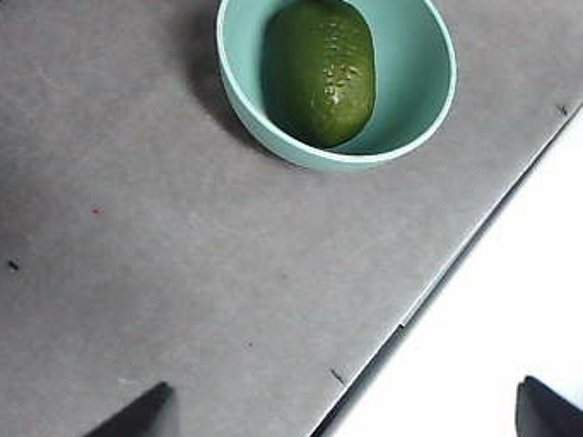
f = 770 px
Query: Would the bowl near <414, 81> get closer to the centre if the camera's view shifted right?
Result: Yes.
Query: Sliding the bowl near <414, 81> straight sideways out of the frame, which way is the shorter trip, left or right?
Result: Right.
